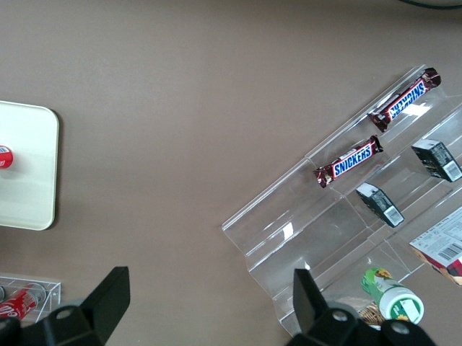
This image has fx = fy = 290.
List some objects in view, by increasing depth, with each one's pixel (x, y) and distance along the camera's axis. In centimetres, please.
- small black box: [375, 198], 46.1 cm
- brown candy bar: [326, 174], 52.9 cm
- clear plastic bin: [294, 223], 59.8 cm

